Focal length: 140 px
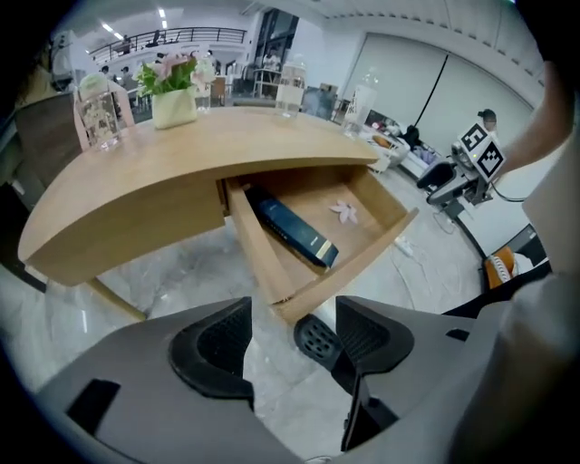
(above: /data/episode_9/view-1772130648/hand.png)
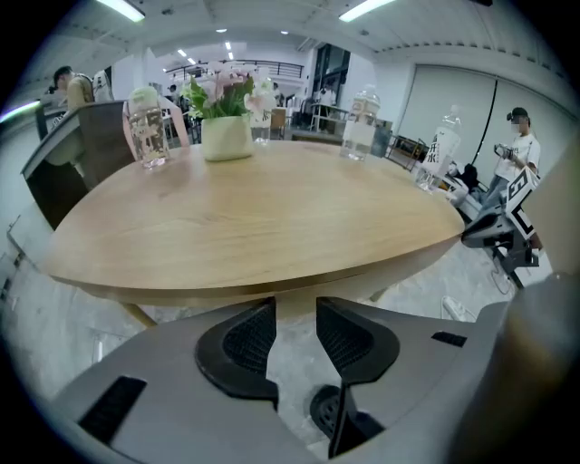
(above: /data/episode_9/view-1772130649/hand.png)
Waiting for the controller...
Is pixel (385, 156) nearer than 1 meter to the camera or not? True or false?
False
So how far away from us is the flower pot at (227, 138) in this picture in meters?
About 0.197 meters
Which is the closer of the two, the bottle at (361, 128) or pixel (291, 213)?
Pixel (291, 213)
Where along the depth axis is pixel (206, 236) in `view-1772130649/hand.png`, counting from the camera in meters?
About 0.091 meters
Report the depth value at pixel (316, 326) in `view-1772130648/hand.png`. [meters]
About 0.374 meters
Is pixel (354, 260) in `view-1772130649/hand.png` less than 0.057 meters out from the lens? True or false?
False
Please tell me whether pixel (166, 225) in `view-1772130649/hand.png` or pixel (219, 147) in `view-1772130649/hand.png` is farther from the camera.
Pixel (219, 147) in `view-1772130649/hand.png`
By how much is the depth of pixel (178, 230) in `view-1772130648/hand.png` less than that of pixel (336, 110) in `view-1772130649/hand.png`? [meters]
2.884 meters
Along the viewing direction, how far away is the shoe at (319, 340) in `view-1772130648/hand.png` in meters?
About 0.342 meters
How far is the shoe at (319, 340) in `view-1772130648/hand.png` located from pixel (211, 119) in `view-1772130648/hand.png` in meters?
About 0.650 meters
